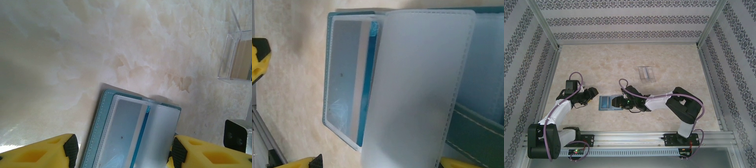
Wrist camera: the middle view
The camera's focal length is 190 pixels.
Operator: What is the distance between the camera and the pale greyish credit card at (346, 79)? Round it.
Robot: 0.15 meters from the camera.
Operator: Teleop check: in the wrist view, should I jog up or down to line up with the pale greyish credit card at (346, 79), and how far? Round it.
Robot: Moving 0.02 meters up aligns it.
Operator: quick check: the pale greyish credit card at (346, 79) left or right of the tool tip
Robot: Left!
